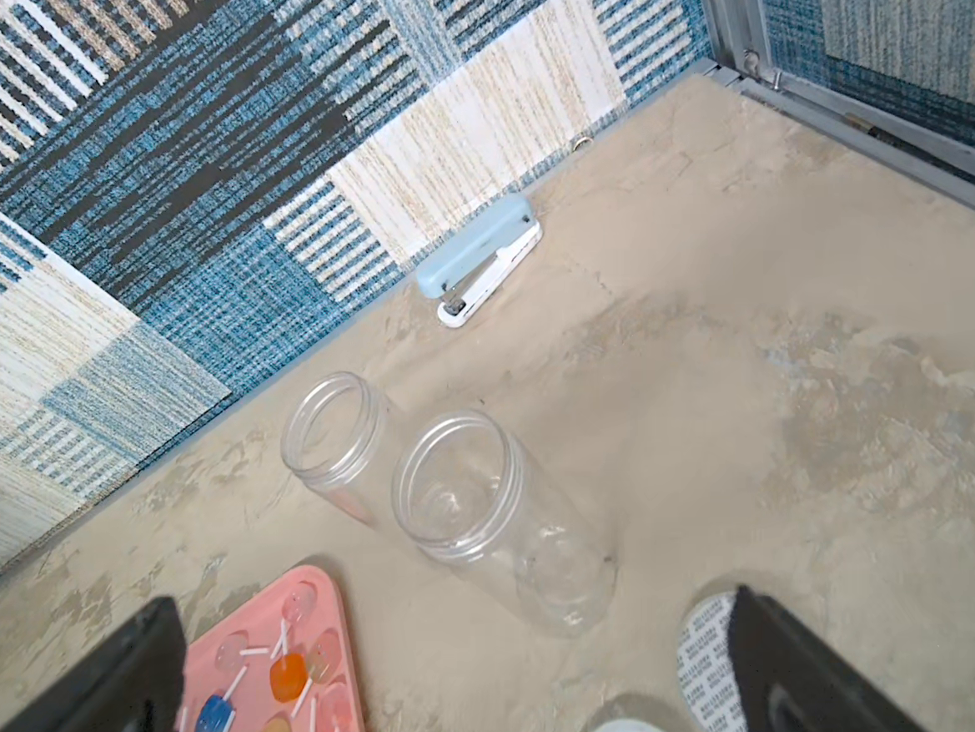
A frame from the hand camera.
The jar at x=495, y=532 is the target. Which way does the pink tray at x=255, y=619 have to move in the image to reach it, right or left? right
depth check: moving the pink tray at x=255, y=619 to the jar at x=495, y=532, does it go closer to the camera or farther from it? closer
